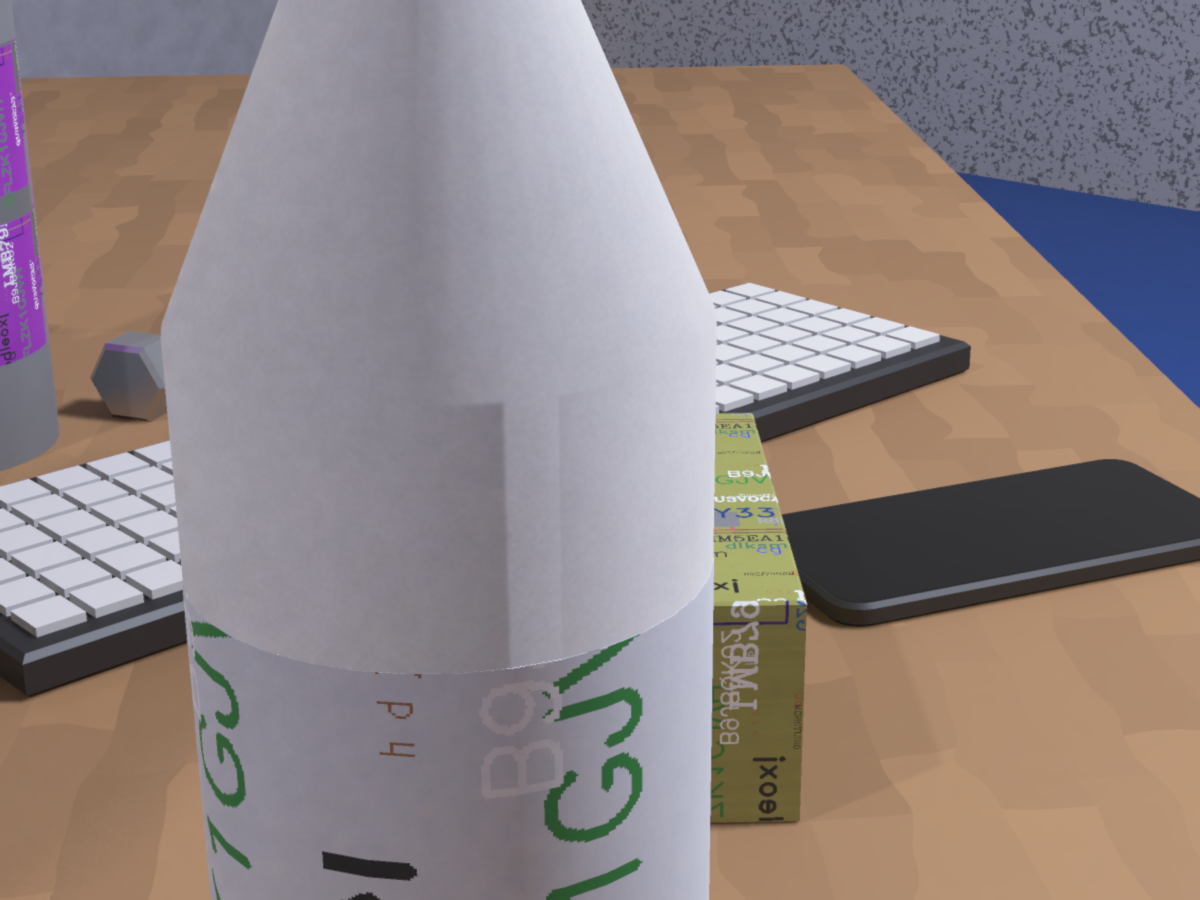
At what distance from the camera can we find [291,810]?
0.26 metres

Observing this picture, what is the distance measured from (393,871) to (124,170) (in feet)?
3.35

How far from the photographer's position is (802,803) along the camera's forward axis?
1.650 feet

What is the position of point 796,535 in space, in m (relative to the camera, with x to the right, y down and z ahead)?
(0.065, 0.028, 0.646)

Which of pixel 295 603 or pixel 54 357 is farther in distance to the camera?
pixel 54 357

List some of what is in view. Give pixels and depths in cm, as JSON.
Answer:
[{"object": "phone", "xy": [990, 540], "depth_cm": 64.1}]

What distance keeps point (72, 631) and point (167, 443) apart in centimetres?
14.9

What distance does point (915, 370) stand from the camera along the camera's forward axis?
2.637 feet

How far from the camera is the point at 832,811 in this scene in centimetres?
49.9

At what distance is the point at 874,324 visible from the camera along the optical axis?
0.84m

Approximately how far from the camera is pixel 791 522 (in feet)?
2.15

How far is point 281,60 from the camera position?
244 mm

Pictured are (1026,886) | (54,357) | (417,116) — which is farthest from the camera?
(54,357)

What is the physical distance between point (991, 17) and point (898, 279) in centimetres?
329.4

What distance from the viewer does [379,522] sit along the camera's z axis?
23.9 centimetres

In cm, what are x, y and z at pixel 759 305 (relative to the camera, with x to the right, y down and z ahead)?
(7.1, -6.4, 86.7)

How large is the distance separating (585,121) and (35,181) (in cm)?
101.0

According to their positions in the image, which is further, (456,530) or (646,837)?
(646,837)
